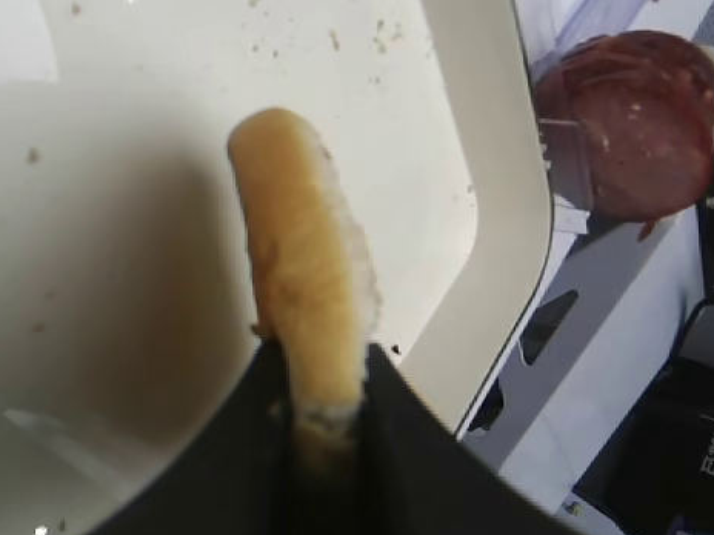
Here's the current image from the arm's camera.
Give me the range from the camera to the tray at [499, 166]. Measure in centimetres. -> The tray at [499, 166] sits about 25.6 cm away.
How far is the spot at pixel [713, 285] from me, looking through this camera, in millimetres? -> The spot at pixel [713, 285] sits about 466 mm away.
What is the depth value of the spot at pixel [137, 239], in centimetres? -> About 15.4 cm.
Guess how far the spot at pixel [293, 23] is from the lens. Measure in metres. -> That's 0.177 m.
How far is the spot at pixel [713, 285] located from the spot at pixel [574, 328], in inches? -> roughly 3.5 in
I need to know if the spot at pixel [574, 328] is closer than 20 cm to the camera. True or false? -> false
